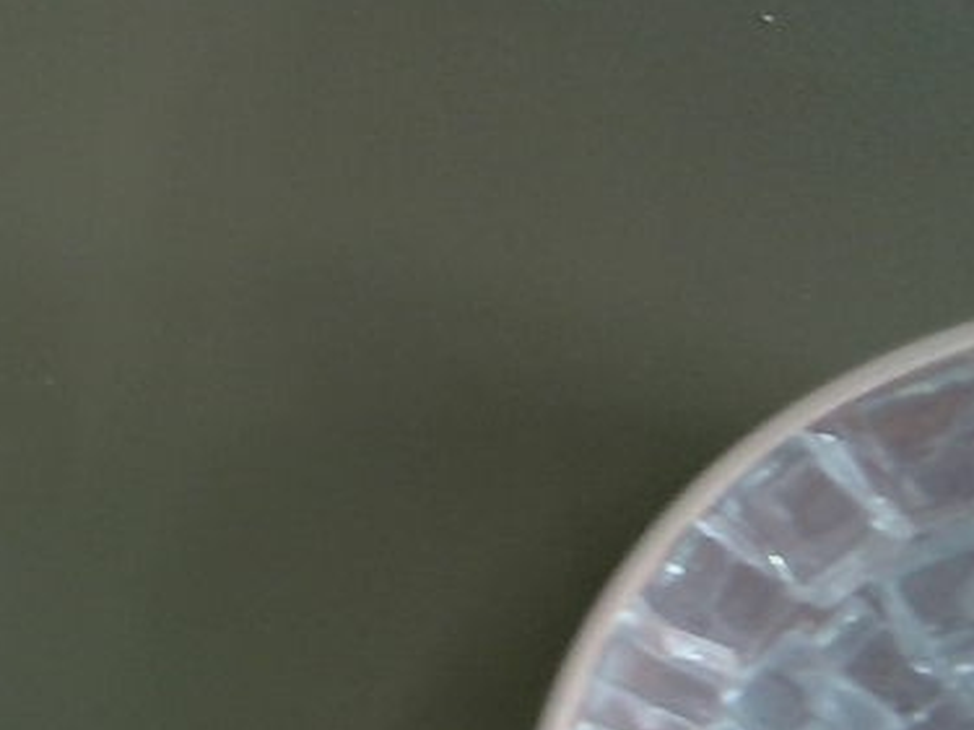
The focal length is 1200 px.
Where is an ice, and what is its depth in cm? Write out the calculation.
Pixel: (811, 531)
Endpoints: (767, 561), (861, 478)
Size in the image = √((861 - 767)² + (561 - 478)²) = 125 px
Real size ≈ 2.3 cm
Depth = focal length × real size / size in the image = 1200 × 2.3 / 125 = 22.1 cm
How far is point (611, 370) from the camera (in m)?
0.281
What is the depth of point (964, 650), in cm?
22.6
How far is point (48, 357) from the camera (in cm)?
30.5
